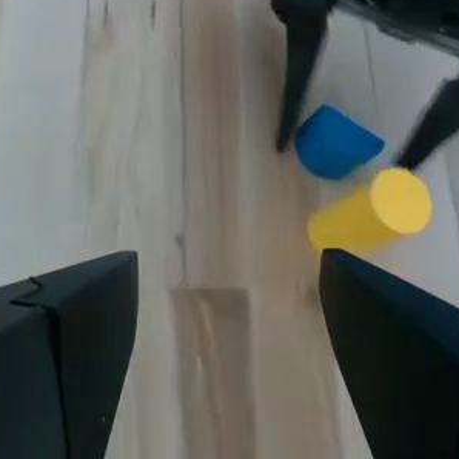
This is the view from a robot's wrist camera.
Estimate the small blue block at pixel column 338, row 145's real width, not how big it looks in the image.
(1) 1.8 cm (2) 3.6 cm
2
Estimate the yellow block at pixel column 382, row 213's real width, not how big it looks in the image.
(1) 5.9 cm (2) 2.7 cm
2
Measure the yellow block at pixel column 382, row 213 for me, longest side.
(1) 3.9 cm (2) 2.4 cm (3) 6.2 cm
3
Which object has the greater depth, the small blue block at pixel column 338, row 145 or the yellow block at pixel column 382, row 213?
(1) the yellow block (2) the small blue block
2
